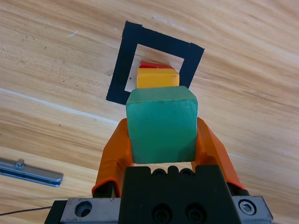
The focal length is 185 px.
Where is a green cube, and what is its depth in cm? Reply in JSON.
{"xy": [162, 124], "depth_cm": 11.3}
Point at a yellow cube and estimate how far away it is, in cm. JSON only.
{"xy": [158, 78], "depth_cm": 16.2}
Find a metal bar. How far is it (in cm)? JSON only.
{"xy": [28, 170], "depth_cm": 27.9}
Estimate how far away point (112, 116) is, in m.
0.261
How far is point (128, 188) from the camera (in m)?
0.072
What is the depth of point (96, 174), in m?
0.295
